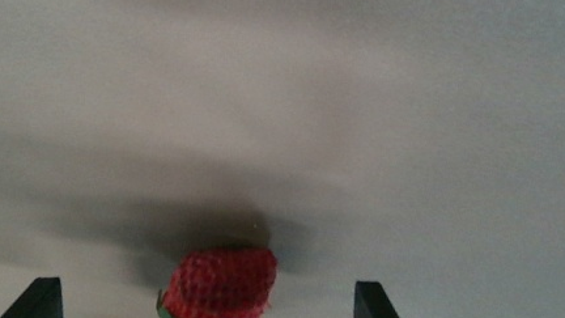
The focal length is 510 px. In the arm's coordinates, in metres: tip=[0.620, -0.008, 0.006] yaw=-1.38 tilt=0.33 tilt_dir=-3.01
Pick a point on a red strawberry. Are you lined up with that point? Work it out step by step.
Red strawberry: pixel (212, 304)
Spot straight below the gripper: (213, 291)
Offset right in the image ~ 0.001 m
Offset up in the image ~ 0.007 m, after correcting for the viewing angle (in raw pixels, the point is below the landing spot)
Image right, in the arm's axes = (cos(yaw), sin(yaw)) = (cos(-1.38), sin(-1.38)) = (0.190, -0.982)
Image up, in the arm's axes = (-sin(yaw), cos(yaw)) = (0.982, 0.190)
Move = offset right * image right + offset up * image up = 0.001 * (0.190, -0.982) + 0.007 * (0.982, 0.190) = (0.007, 0.000) m
Goal = tip + move = (0.620, -0.008) + (0.007, 0.000) = (0.627, -0.008) m
Length of the move = sqrt(0.007**2 + 0.000**2) = 0.007 m
Lined up (within 0.02 m)? 0.007 < 0.02, so yes
